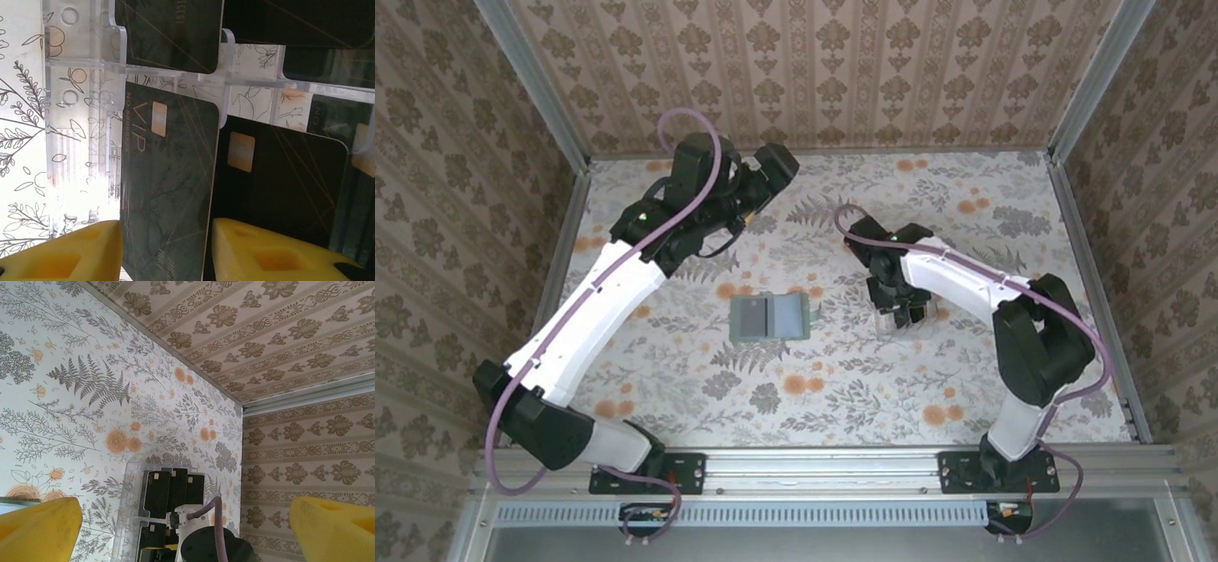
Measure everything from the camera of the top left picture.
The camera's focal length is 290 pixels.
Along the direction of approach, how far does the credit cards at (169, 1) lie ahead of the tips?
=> roughly 0.8 in
